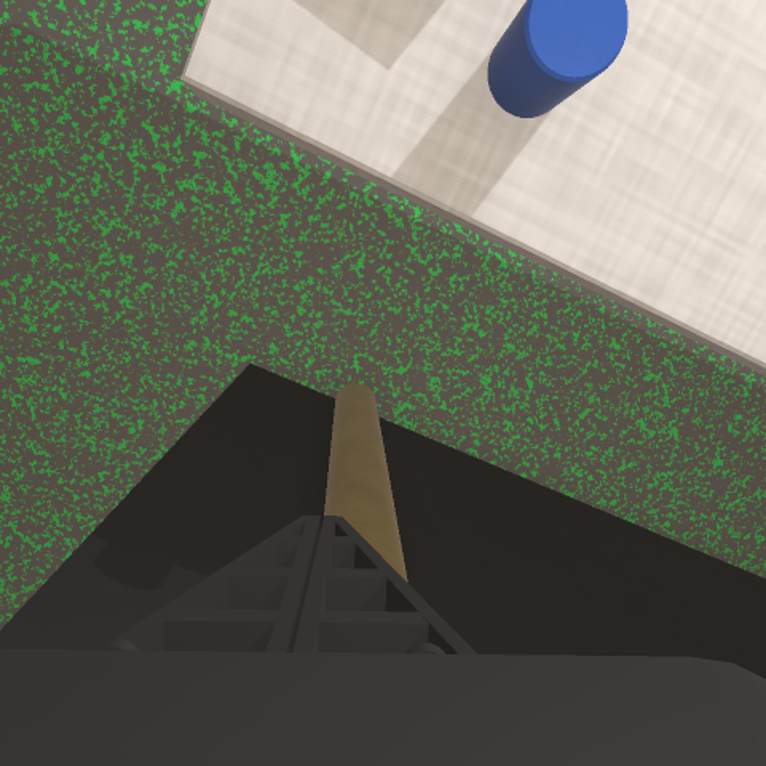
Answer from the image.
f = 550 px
Looking at this frame, how far are the fingertips from pixel x=750, y=343? Answer in centimetres. Digits only. -> 25.7
What is the up/down distance the TCP must travel in the tool frame to align with the cylinder seen at x=554, y=51? Answer in centimetres. -> up 12.8
Should you shift left or right to be lined up with the cylinder seen at x=554, y=51? -> right
What move in the gripper's own frame would carry the fingertips to pixel x=296, y=51? Answer in centimetres. -> left 2.1; up 14.2; forward 15.0
What left-right and up-down translation of the end effector aligns it with pixel x=297, y=133, leaving depth alone? Answer in centimetres. -> left 2.1; up 11.0
How far ahead of the fingertips, in the direction they point, is the cylinder seen at x=554, y=51? Answer in centimetres. Digits only. -> 10.0
Tell me how much farther the gripper must advance to line up with pixel x=297, y=133. Answer in centimetres. Digits only. -> 15.0
